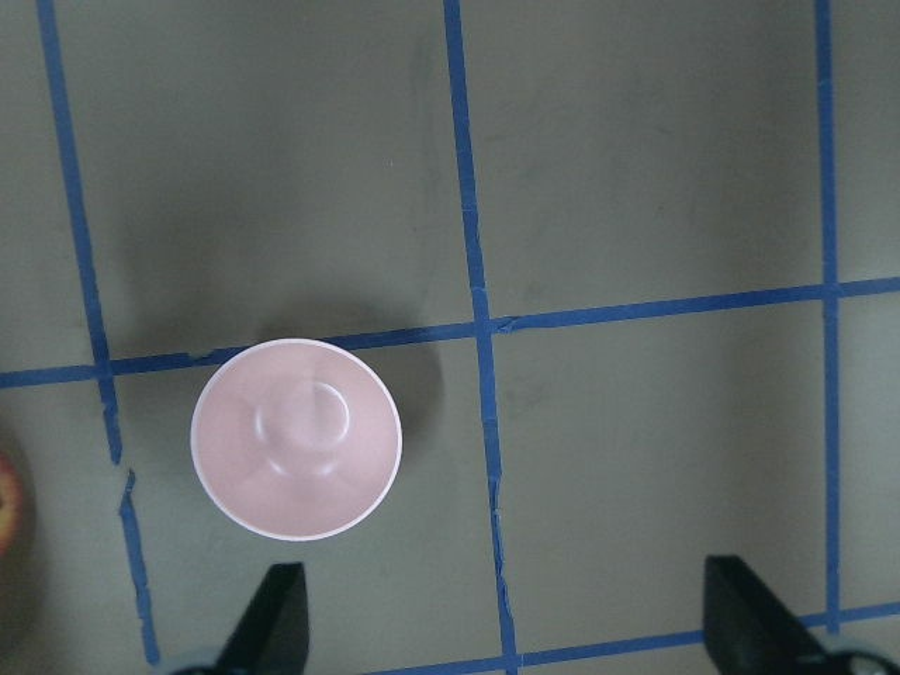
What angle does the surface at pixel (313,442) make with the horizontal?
5 degrees.

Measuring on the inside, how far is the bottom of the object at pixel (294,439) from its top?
4.7 cm.

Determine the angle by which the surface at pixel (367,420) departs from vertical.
49 degrees.

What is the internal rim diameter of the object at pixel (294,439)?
11.2 cm.

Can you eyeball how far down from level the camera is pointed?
83 degrees.

